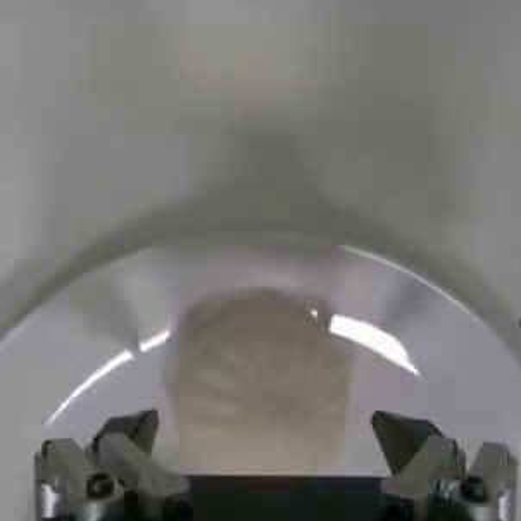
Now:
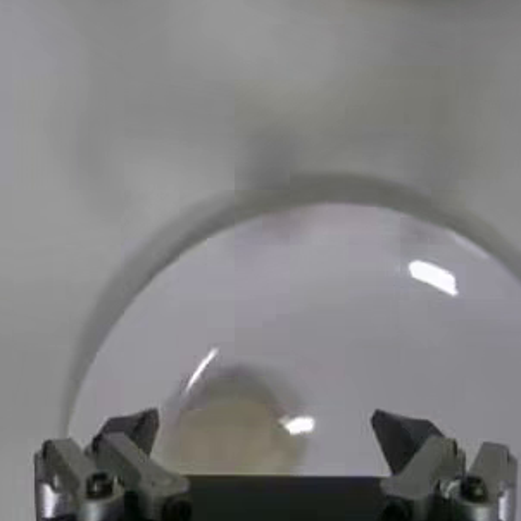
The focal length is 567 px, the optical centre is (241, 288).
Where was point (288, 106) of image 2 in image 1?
[171, 98]
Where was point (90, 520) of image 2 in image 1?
on the gripper
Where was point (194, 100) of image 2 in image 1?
[42, 97]
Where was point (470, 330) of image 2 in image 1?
[417, 378]
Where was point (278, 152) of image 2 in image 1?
[161, 161]
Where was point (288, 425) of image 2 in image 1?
hidden
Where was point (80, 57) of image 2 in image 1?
out of view
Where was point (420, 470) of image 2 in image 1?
on the gripper
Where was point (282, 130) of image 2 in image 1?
[164, 130]
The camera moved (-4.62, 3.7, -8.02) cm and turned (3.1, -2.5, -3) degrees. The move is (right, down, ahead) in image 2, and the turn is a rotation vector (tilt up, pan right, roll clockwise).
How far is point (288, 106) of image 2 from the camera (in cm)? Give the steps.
In image 1: (171, 98)
Lens distortion: small
With the camera's turn undone = (171, 98) rotated by (-3.1, 2.5, 3) degrees = (206, 130)
Parallax in x = 206 - 288 = -82 px
Pixels from centre = 206 - 241 = -35 px
Depth = (focal length · move right - pixels from centre · move ahead) / parallax = (567 · (-4.62) - (-35) · (-8.02)) / (-82) = (-2619.54 - 280.7) / (-82) = -2900.24 / (-82) = 35.4 cm
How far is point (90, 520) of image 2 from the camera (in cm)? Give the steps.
In image 1: it moves with the camera, so can't triangulate
Depth ≈ 14.1 cm
